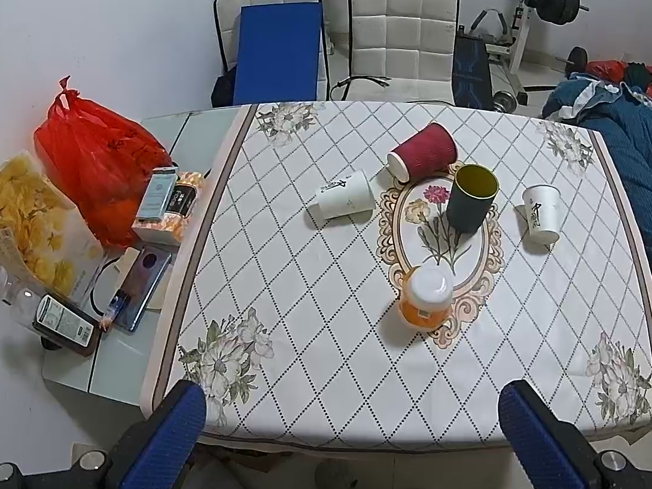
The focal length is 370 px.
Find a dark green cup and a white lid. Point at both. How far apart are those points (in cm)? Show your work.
Dark green cup: pixel (475, 187), depth ≈ 56.3 cm
White lid: pixel (432, 281), depth ≈ 47.6 cm
Difference across the image ≈ 18.0 cm
Depth difference = 56.3 − 47.6 = 8.7 cm
Total distance = √(difference across the image² + depth difference²) = √(18.0² + 8.7²) = 20.0 cm
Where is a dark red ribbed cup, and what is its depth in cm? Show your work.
Position in the image: (429, 151)
Edges: (409, 138), (434, 173)
Apparent size = √((434 − 409)² + (173 − 138)²) = 43 px
Real size ≈ 7.7 cm
Distance from the camera = focal length × real size / apparent size = 370 × 7.7 / 43 = 66.3 cm
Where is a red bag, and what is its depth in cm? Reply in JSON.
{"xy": [96, 154], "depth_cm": 53.0}
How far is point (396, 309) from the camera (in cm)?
56.0
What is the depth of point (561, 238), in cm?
60.9
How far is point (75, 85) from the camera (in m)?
0.54
